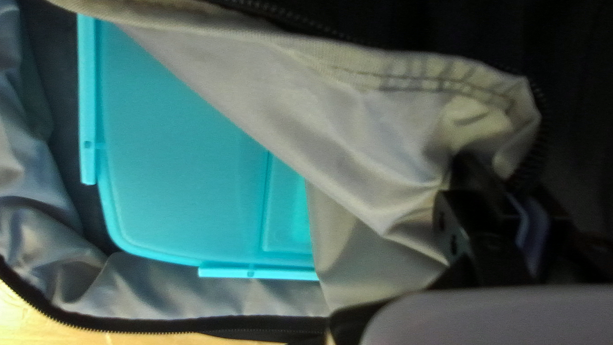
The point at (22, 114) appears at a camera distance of 235 mm.
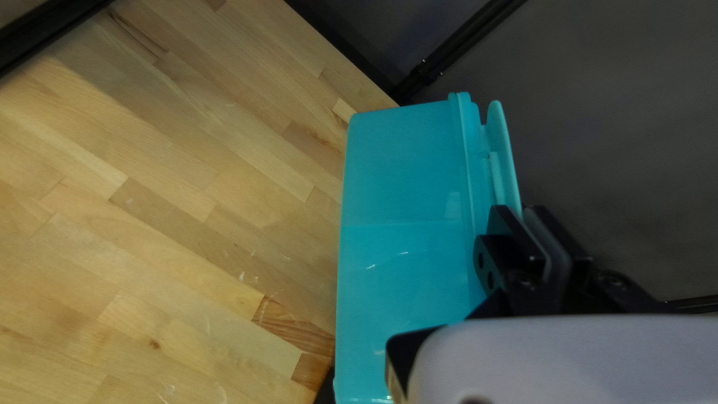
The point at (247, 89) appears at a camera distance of 450 mm.
